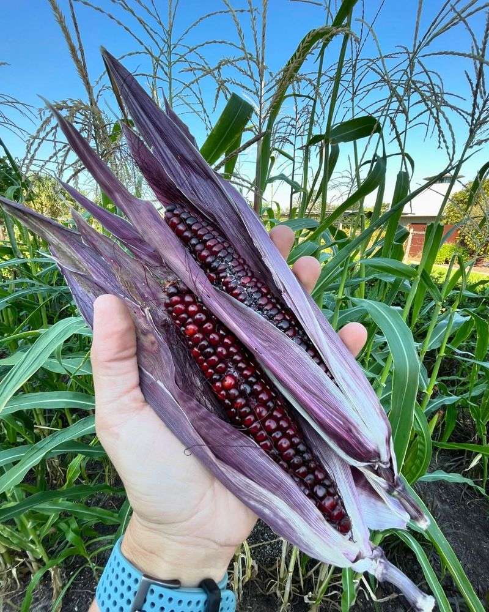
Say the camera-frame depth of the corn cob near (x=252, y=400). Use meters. Somewhere near 0.209 meters.
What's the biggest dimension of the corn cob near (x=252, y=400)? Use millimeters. I'd put the corn cob near (x=252, y=400) at 160 millimeters.
